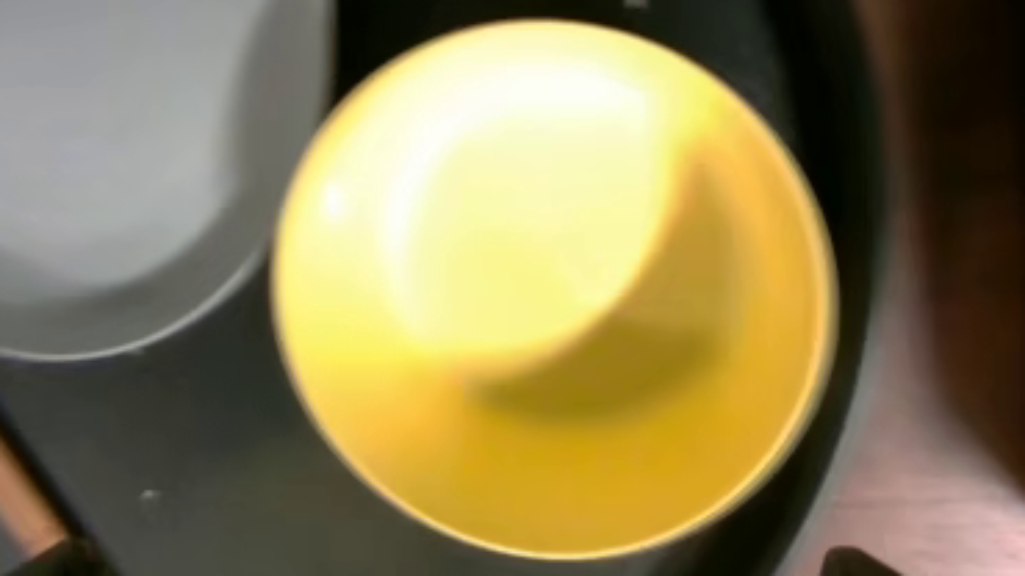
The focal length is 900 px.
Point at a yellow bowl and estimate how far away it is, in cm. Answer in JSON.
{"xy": [552, 261], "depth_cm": 23.6}
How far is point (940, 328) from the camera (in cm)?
22.6
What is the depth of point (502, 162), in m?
0.228
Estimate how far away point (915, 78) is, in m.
0.213
